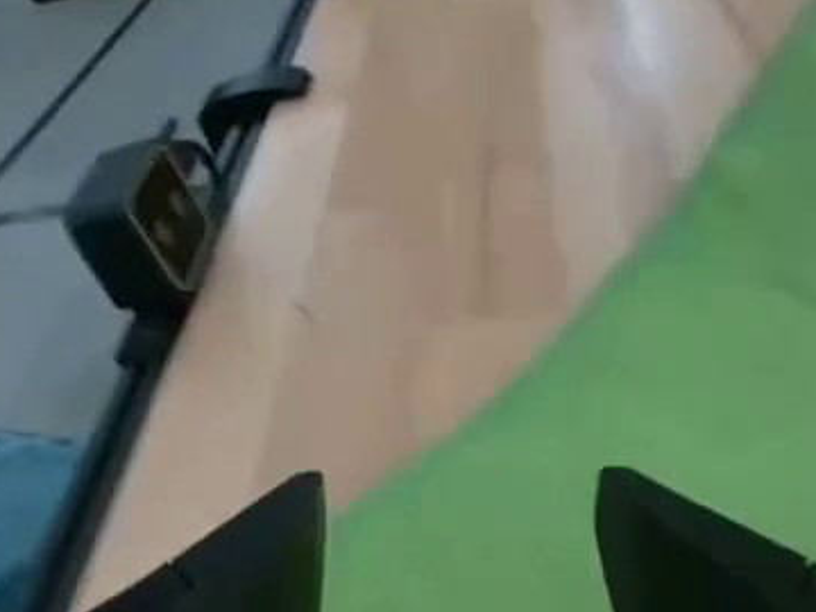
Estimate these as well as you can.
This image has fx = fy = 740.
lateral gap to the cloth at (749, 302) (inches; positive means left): -4
